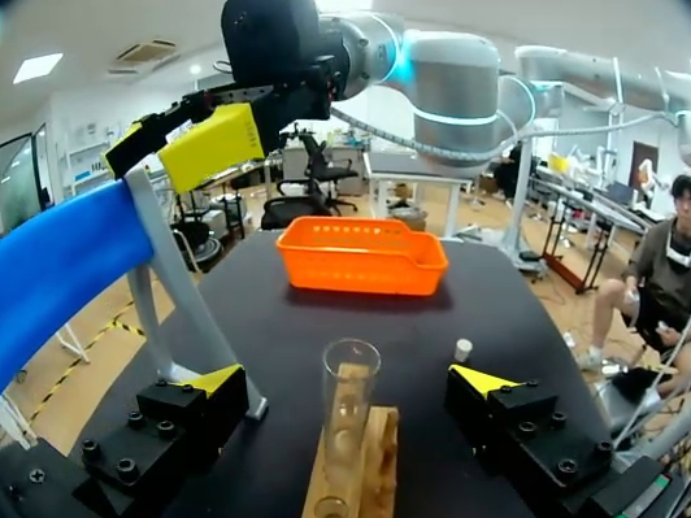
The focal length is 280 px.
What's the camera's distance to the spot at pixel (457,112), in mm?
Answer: 242 mm
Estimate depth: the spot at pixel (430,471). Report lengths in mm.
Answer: 205 mm
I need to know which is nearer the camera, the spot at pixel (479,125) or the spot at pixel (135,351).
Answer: the spot at pixel (479,125)
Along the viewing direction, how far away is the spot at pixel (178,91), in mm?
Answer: 4281 mm
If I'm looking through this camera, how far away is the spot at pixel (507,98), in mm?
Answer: 309 mm
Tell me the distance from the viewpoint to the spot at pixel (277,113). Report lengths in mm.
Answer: 117 mm
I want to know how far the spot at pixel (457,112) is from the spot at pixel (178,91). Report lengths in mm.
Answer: 6461 mm
